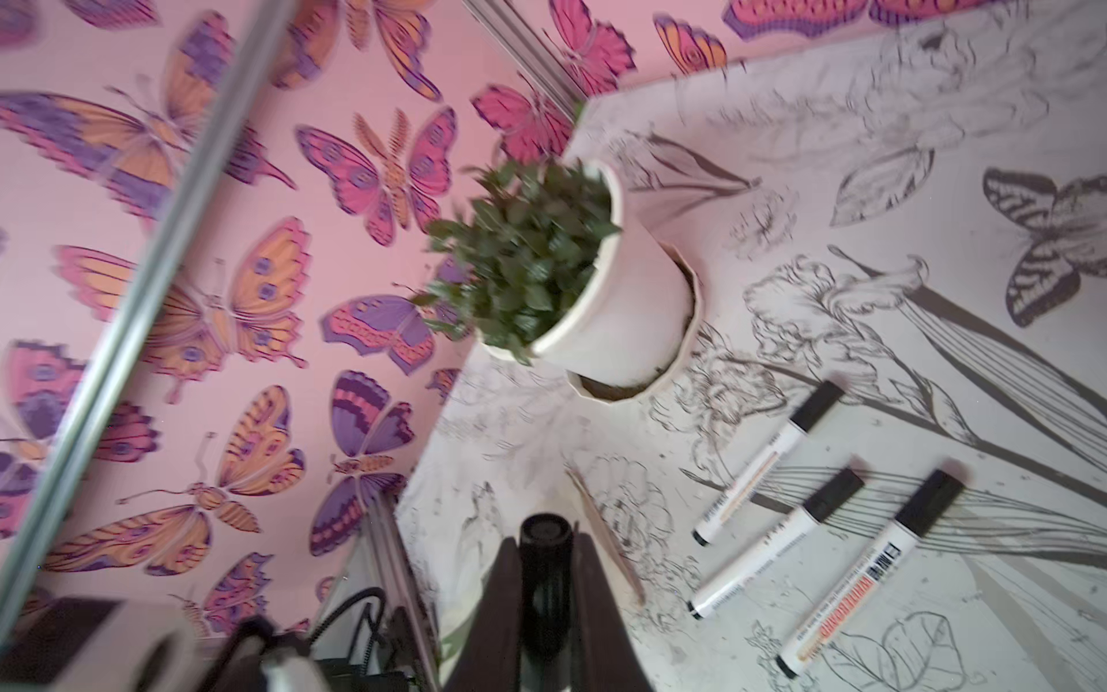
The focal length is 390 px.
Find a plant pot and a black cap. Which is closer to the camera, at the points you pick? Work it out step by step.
Plant pot: pixel (617, 337), depth ~ 29.8 cm
Black cap: pixel (839, 488), depth ~ 23.4 cm
Comparison: 23.4 < 29.8
Closer to the camera: black cap
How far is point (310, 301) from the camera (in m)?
0.557
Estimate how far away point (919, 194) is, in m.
0.263
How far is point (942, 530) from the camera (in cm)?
20.7
